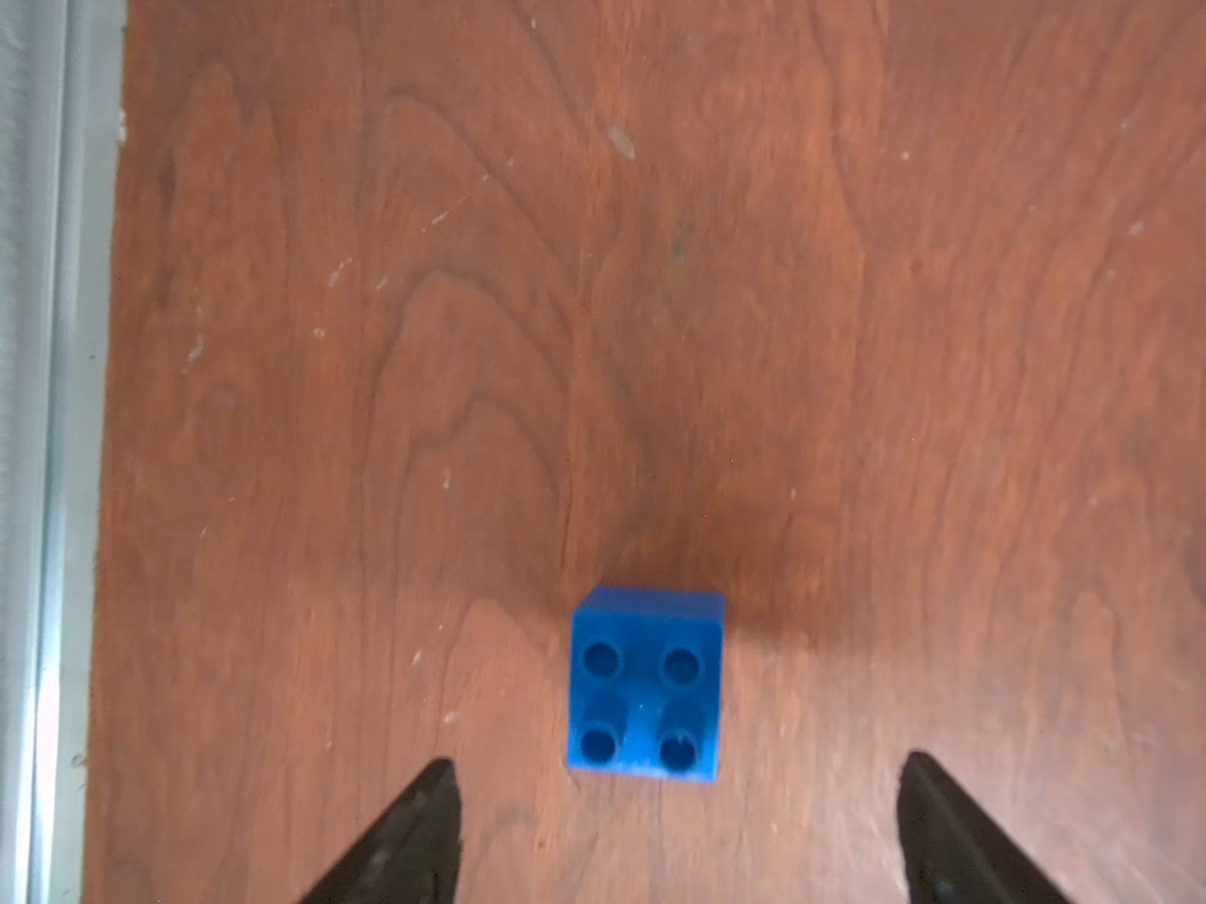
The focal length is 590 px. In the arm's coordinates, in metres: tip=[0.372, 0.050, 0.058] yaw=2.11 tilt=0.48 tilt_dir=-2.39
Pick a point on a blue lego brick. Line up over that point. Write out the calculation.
Blue lego brick: pixel (645, 683)
Spot straight below the gripper: (697, 712)
Gap right in the image ≈ -0.010 m
Gap up in the image ≈ 0.004 m
Image right, in the arm's axes = (cos(yaw), sin(yaw)) = (cos(2.11), sin(2.11)) = (-0.513, 0.858)
Image up, in the arm's axes = (-sin(yaw), cos(yaw)) = (-0.858, -0.513)
Move = gap right × image right + gap up × image up = -0.010 × (-0.513, 0.858) + 0.004 × (-0.858, -0.513) = (0.002, -0.011) m
New position = tip + move = (0.372, 0.050) + (0.002, -0.011) = (0.374, 0.039) m
Length of the move = √(0.002² + (-0.011)²) = 0.011 m
Already lined up (within 0.02 m)? 0.011 < 0.02, so yes
